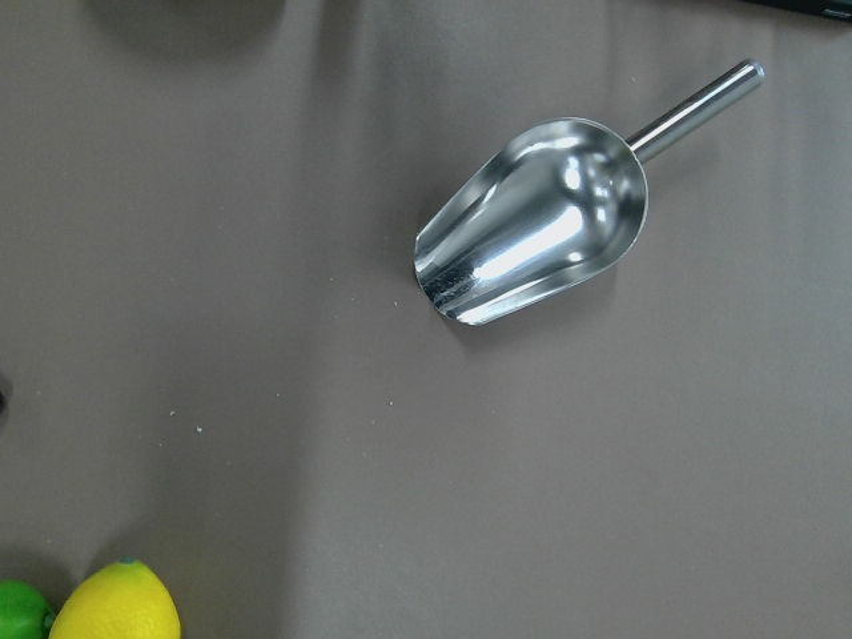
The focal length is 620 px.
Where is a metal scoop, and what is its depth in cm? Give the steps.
Position in the image: (554, 207)
Opposite edges: (562, 119), (627, 250)
Size in pixels = √((627 − 562)² + (250 − 119)²) = 146 px
Actual size ≈ 8.8 cm
Depth = focal length × actual size / size in pixels = 620 × 8.8 / 146 = 37.4 cm
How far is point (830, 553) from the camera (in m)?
0.396
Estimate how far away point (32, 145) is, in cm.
38.8
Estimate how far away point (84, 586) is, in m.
0.326
